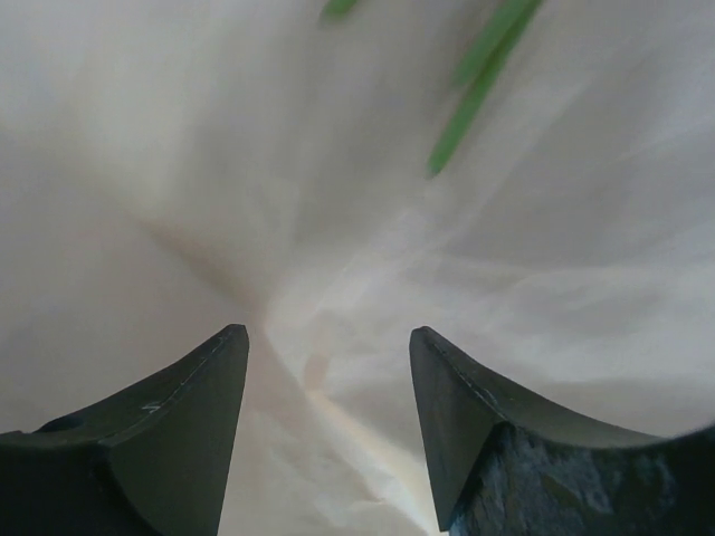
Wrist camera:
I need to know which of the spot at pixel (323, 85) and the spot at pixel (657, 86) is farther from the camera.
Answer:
the spot at pixel (323, 85)
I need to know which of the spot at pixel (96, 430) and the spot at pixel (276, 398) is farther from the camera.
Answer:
the spot at pixel (276, 398)
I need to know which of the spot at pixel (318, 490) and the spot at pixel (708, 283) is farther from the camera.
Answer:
the spot at pixel (318, 490)
